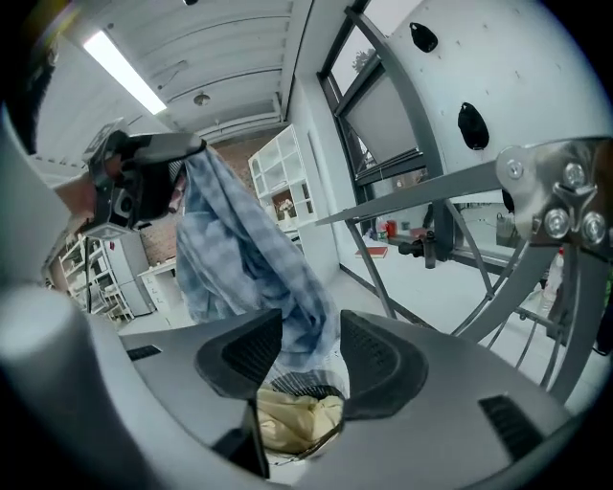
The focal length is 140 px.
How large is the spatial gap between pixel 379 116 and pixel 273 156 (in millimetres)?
1491

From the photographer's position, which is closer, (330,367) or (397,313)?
(330,367)

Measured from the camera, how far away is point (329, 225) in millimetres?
1760

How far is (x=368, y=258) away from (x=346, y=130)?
5.370 feet

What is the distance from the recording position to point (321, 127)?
136.1 centimetres

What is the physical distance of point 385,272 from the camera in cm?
99.4

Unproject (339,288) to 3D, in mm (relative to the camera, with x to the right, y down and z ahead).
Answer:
(340, 550, 1477)

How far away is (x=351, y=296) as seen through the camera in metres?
1.299

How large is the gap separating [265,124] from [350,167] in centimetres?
175.3

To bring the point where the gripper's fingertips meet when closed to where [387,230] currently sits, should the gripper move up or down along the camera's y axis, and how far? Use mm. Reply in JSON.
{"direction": "up", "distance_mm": 120}

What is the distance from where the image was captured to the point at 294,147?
1.616m

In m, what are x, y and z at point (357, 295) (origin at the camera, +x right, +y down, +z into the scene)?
(0.476, 0.553, 1.282)

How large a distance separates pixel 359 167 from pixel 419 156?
0.785 metres

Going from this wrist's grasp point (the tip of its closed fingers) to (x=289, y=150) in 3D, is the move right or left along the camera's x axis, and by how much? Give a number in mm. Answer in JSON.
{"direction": "left", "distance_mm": 214}

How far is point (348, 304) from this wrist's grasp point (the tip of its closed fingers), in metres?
1.275

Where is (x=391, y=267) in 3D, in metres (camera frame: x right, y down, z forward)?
(0.600, 0.219, 0.946)

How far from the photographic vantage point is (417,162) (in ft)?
2.439

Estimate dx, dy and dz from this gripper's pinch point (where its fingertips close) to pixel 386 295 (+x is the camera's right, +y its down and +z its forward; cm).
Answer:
(16.8, 6.6, 15.6)

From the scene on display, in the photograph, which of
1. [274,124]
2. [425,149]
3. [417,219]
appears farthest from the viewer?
[274,124]

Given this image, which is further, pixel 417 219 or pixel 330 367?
pixel 417 219

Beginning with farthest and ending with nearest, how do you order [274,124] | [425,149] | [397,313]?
1. [274,124]
2. [397,313]
3. [425,149]

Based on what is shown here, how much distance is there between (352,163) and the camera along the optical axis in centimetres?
142.1

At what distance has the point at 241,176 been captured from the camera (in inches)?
89.16

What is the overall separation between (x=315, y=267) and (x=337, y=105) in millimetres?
1768

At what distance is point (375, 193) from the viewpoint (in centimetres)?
151.8

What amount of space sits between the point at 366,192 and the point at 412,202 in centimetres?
157.3
